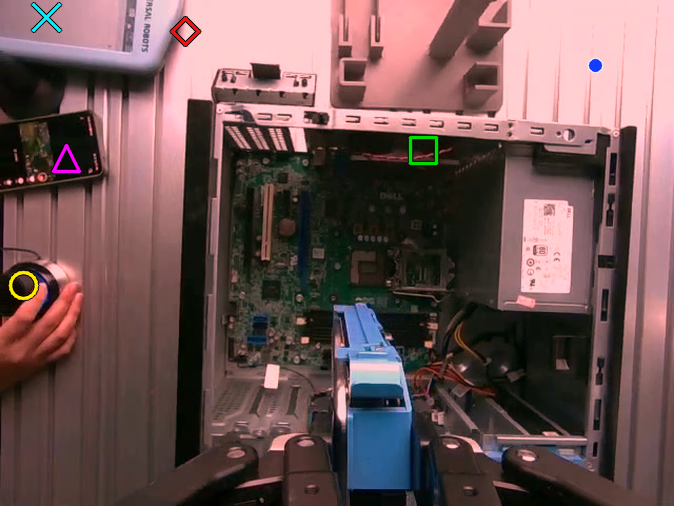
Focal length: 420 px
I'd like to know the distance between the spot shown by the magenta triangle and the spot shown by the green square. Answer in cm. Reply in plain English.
distance from the spot shown by the magenta triangle to the spot shown by the green square is roughly 41.0 cm
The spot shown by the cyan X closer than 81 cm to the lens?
Yes
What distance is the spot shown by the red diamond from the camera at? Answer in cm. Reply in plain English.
The depth of the spot shown by the red diamond is 48.7 cm.
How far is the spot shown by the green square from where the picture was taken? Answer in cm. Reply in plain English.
The camera sees the spot shown by the green square at a depth of 34.5 cm.
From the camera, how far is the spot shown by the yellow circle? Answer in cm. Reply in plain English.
The spot shown by the yellow circle has a depth from the camera of 44.5 cm.
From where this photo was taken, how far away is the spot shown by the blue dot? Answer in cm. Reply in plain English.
The estimated depth of the spot shown by the blue dot from the camera is 50.4 cm.
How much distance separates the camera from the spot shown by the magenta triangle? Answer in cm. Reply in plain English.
From the viewpoint of this photo, the spot shown by the magenta triangle is 48.0 cm away.
